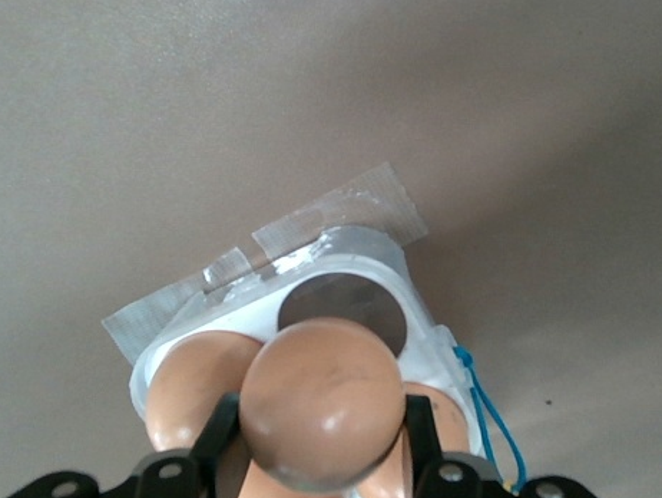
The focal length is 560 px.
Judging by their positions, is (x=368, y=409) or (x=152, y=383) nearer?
(x=368, y=409)

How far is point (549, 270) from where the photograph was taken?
0.665 feet

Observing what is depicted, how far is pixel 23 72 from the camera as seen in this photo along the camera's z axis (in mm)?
195

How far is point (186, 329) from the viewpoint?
0.191 metres

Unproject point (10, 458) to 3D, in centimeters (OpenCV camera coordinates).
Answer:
(-14.5, 9.5, 26.3)

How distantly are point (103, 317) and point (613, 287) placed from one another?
7.88 inches

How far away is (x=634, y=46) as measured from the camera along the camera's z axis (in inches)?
6.73

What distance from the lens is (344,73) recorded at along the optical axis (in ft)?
0.604

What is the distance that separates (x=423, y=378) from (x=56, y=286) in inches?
5.86

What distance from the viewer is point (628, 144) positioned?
0.183 m

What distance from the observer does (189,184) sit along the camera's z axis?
0.672 feet

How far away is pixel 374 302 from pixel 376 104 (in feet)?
0.219

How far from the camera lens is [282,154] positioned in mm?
197

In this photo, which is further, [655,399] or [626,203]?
[655,399]

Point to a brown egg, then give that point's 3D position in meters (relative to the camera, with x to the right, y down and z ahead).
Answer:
(325,399), at (-0.001, 0.037, 0.137)

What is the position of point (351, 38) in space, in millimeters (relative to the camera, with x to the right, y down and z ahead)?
(7, -69, 179)

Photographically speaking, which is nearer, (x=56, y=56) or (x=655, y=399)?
(x=56, y=56)
